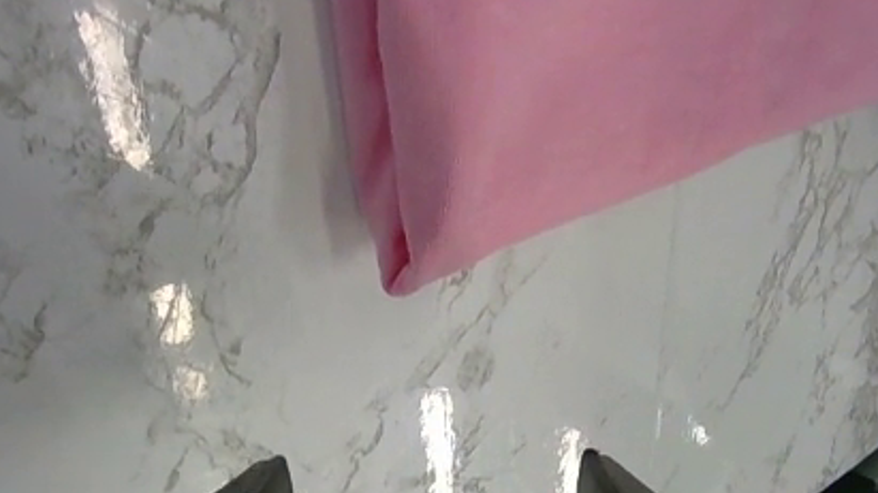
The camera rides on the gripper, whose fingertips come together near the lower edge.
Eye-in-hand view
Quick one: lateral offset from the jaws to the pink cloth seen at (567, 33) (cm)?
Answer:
Right: 3 centimeters
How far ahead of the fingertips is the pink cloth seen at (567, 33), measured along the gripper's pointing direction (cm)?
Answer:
About 8 centimeters
